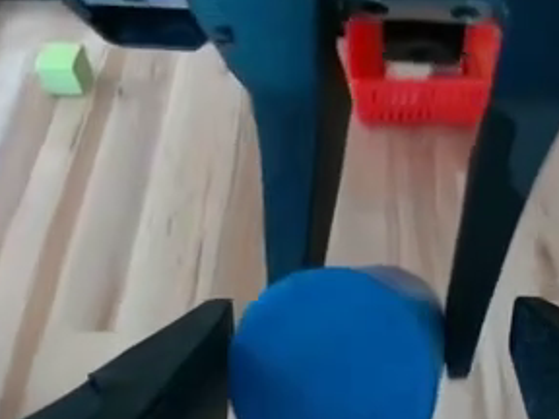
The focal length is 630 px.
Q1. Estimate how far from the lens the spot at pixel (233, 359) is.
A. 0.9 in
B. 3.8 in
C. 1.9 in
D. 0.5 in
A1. B. 3.8 in

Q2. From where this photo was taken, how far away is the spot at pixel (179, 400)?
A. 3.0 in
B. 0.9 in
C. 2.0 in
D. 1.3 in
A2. A. 3.0 in

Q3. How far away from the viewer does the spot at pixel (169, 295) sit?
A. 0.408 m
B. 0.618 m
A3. A. 0.408 m

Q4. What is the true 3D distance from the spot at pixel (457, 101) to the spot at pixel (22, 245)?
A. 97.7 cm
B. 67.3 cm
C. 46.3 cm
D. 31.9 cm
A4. D. 31.9 cm

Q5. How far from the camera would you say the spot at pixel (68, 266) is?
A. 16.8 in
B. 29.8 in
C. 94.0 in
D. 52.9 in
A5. A. 16.8 in

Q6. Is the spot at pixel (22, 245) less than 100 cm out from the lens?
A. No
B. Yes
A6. B. Yes

